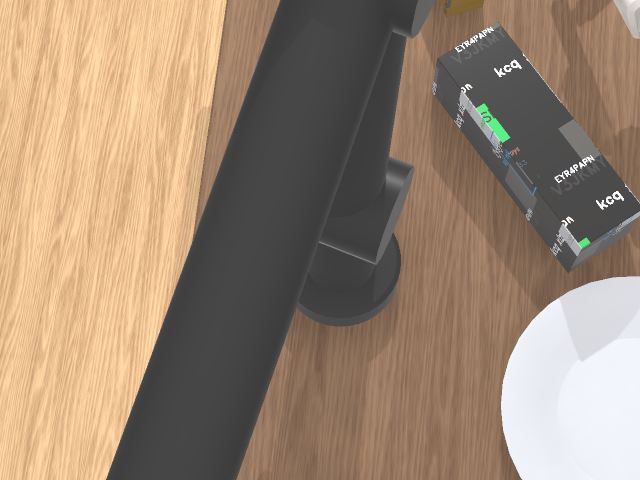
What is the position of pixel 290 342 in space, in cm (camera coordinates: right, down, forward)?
(-2.5, 8.8, 117.4)

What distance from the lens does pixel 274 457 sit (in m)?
1.142

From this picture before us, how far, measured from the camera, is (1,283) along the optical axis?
187.6 centimetres

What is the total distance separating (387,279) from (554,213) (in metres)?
0.150

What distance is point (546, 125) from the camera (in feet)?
3.811

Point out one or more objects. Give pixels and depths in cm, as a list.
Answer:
- box [534,147]: 115.5 cm

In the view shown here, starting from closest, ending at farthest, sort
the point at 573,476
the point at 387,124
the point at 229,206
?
the point at 229,206 < the point at 387,124 < the point at 573,476

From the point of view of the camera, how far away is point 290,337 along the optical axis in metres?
1.175

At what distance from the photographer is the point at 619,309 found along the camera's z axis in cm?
116.7

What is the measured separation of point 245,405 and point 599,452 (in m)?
0.559

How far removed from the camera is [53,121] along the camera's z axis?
1.953 m

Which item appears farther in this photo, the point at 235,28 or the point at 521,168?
the point at 235,28

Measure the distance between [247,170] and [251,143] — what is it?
0.014m

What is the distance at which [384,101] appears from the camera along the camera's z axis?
832mm

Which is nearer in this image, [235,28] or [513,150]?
[513,150]

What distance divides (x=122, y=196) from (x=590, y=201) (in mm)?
926

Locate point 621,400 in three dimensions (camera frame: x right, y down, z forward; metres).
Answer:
(0.255, 0.136, 1.151)

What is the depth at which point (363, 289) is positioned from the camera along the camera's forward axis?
45.35 inches
